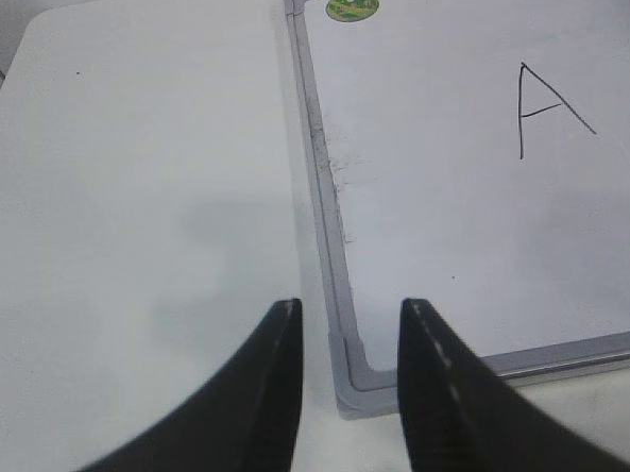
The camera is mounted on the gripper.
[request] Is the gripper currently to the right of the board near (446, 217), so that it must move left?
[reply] Nope
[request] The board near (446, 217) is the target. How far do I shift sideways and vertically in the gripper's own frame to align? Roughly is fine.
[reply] Right by 3 inches, down by 3 inches
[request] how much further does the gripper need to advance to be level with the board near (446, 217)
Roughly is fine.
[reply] 9 inches
